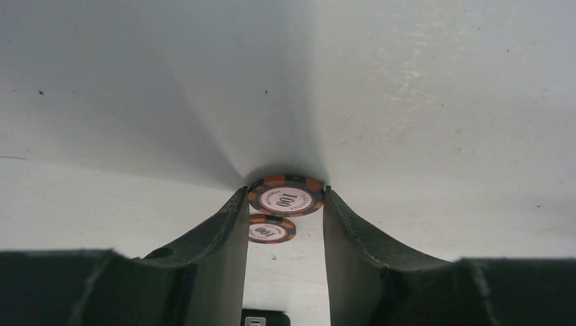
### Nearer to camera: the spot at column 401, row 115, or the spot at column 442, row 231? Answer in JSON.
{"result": "spot at column 401, row 115"}

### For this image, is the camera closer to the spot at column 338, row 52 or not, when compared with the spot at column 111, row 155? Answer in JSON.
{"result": true}

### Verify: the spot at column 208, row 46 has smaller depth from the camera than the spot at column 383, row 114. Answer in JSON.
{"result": true}

